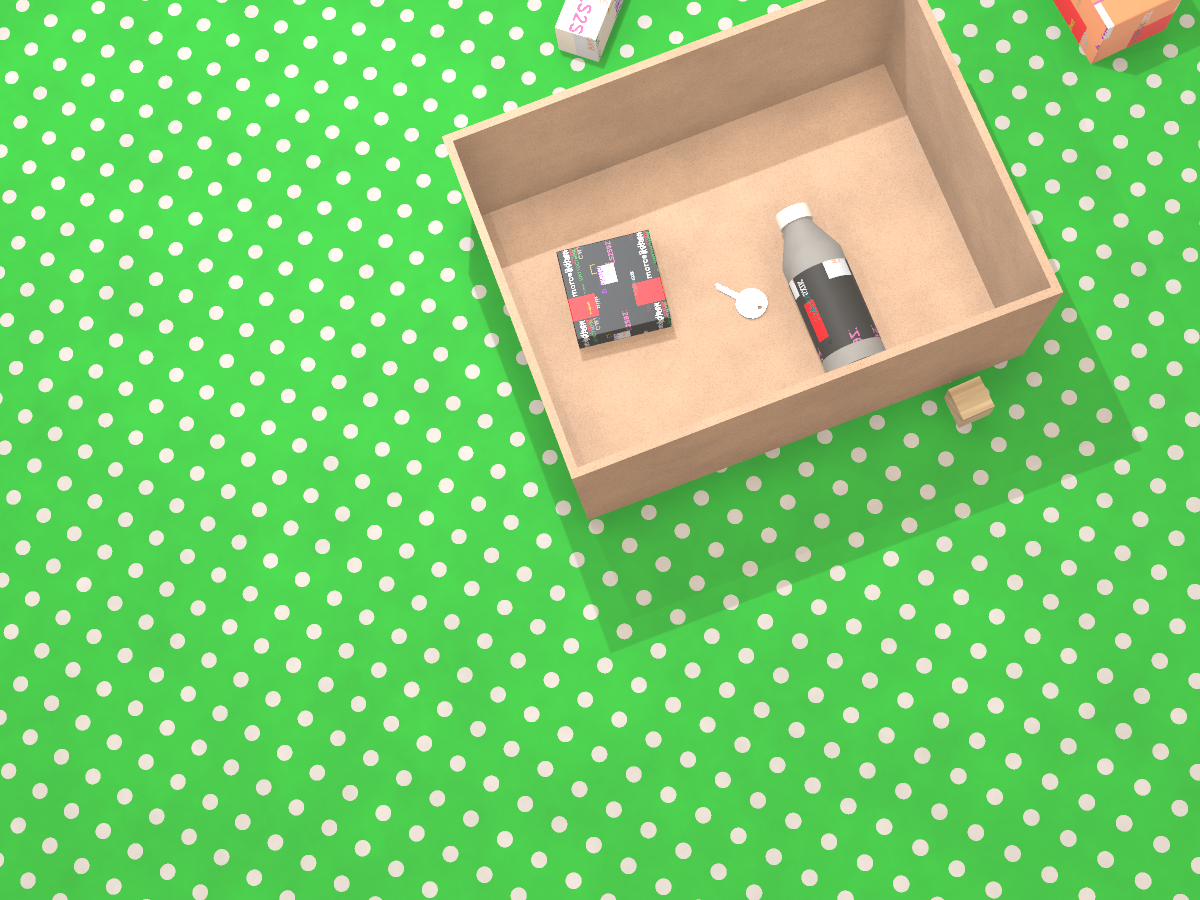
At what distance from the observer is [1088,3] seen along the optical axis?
1.451m

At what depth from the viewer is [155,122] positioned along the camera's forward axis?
5.091 ft

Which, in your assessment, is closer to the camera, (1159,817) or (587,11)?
(1159,817)

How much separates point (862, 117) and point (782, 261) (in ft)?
0.501

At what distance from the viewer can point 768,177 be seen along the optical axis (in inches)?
58.92

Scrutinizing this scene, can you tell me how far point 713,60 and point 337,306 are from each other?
397 millimetres

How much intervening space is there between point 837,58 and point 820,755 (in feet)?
1.959

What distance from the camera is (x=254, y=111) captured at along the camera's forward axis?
1.547 meters

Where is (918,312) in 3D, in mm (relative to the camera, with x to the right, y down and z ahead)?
(276, -119, 1460)

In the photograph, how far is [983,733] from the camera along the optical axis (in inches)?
54.31

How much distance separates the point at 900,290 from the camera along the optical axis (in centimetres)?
146.5

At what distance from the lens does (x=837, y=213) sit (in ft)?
4.871

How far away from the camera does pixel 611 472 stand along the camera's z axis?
51.30 inches

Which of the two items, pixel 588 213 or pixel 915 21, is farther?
pixel 588 213

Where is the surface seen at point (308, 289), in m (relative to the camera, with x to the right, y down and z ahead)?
(-0.260, -0.143, 1.505)

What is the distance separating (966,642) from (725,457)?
0.251 meters
